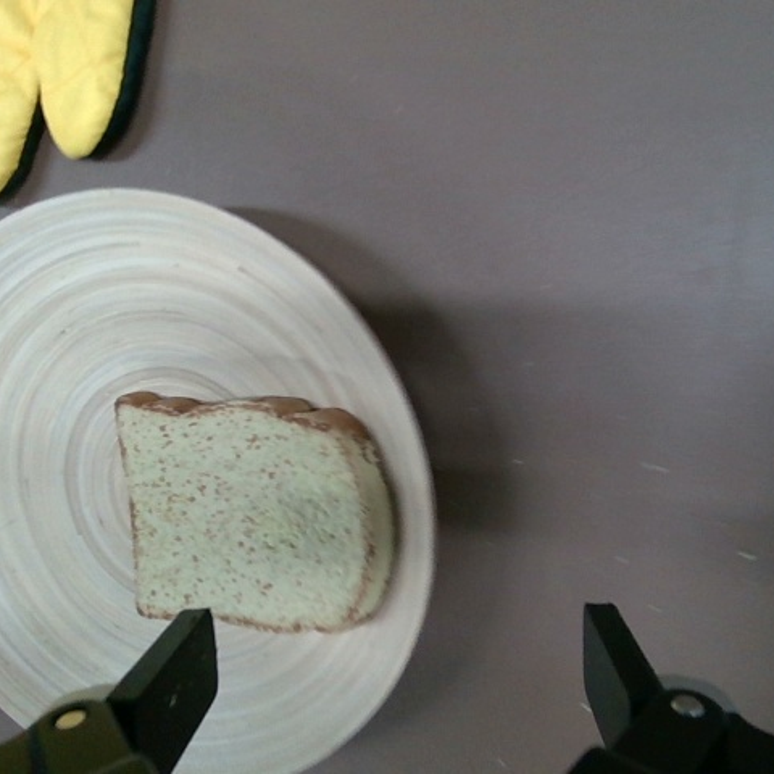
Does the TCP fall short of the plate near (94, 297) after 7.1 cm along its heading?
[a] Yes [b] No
a
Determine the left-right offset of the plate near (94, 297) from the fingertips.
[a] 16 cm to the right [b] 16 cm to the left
b
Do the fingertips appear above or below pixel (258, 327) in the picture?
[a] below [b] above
a
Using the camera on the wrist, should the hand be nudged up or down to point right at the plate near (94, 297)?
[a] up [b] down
a
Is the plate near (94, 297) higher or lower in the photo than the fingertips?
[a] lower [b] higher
b
